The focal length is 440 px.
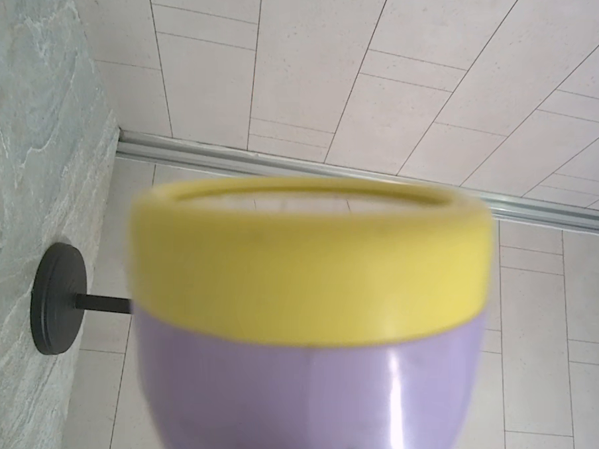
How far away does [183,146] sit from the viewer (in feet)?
2.389

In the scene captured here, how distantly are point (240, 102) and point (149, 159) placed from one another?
0.590ft

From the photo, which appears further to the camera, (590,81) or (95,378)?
(95,378)

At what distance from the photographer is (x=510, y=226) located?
0.826 m

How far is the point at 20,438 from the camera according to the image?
405 millimetres

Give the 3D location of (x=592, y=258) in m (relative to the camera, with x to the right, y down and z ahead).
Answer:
(0.559, 0.065, 0.842)

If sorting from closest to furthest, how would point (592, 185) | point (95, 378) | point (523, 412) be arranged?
point (95, 378), point (523, 412), point (592, 185)

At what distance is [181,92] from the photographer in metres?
0.640

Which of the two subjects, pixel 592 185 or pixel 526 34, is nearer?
pixel 526 34

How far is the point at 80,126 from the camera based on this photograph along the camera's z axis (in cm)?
52.0

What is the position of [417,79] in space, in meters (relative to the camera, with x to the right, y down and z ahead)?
(0.148, -0.166, 0.585)

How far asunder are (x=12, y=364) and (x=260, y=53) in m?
0.414

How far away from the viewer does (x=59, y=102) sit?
0.462 meters

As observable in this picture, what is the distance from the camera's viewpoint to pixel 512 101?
60.7 centimetres

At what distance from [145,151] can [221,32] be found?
0.242 metres

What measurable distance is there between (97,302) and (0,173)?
169mm

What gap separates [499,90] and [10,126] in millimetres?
539

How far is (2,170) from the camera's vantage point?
36.1 centimetres

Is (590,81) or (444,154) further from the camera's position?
(444,154)

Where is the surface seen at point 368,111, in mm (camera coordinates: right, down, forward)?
(96, -142, 645)

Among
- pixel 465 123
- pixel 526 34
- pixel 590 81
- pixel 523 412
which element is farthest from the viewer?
pixel 523 412

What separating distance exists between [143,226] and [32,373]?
459mm

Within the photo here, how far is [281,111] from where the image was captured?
0.660 meters
